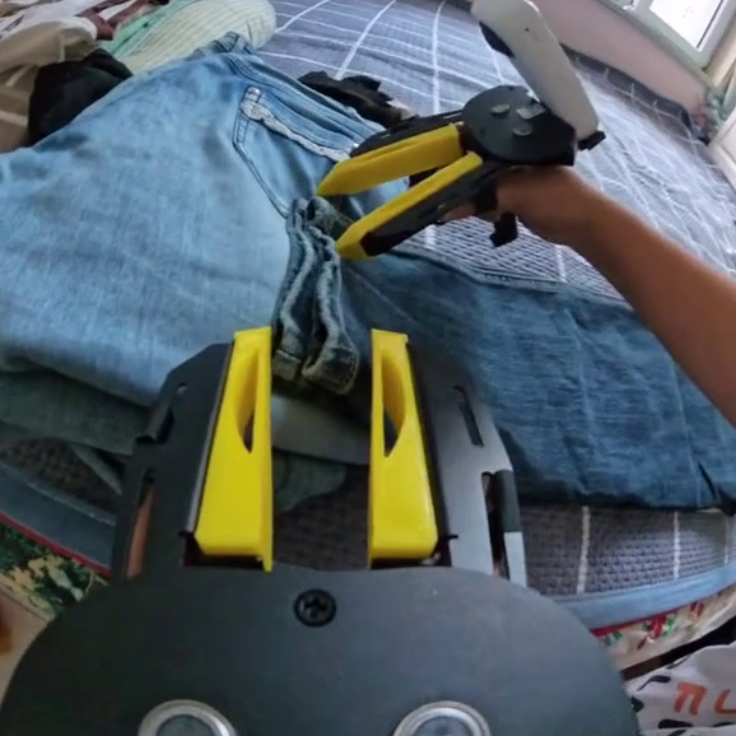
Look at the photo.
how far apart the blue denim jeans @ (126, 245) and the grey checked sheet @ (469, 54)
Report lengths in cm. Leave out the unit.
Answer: 116.8
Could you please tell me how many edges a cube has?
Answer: A cube has twelve edges.
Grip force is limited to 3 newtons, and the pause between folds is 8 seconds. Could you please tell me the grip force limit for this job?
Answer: 3 newtons.
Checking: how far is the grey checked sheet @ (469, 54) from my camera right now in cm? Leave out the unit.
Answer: 79.2
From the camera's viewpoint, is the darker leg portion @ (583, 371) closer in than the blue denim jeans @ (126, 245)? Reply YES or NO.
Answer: NO
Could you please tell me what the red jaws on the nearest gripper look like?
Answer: The jaws are yellow, not red.
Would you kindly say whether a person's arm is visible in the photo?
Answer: Yes, an arm is visible on the right side.
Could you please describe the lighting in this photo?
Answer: Soft daylight, brighter near the window.
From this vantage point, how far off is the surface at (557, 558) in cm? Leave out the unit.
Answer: 28.3
